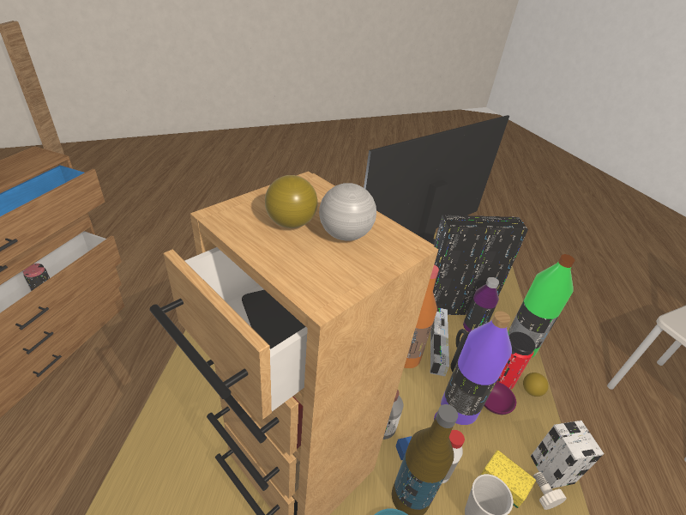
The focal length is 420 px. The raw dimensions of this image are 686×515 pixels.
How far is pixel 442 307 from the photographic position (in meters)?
1.210

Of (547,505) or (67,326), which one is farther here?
(67,326)

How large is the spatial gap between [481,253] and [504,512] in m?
0.579

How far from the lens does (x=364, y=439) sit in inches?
27.58

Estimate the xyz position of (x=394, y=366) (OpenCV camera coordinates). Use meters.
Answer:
(0.074, 0.158, 0.614)

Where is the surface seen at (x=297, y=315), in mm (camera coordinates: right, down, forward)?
(-46, 58, 422)

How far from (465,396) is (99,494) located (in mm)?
738

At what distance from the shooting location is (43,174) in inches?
62.85

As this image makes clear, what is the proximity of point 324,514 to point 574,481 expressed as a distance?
1.707 ft

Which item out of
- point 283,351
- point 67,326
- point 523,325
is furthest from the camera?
point 67,326

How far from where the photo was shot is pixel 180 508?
77.9 centimetres

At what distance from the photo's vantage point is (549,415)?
1003mm

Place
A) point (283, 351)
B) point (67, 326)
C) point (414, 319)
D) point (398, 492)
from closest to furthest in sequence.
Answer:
point (283, 351) < point (414, 319) < point (398, 492) < point (67, 326)

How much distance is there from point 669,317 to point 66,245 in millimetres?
2542

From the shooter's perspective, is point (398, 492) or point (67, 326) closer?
point (398, 492)

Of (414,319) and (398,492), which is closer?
(414,319)

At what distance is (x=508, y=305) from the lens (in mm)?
1288

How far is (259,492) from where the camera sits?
78.8cm

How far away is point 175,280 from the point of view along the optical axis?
497mm

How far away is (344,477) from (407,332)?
0.327 m

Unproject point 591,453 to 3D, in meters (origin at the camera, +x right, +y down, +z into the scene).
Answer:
(0.468, 0.369, 0.796)

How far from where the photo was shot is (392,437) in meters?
0.924

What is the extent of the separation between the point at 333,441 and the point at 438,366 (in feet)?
1.689
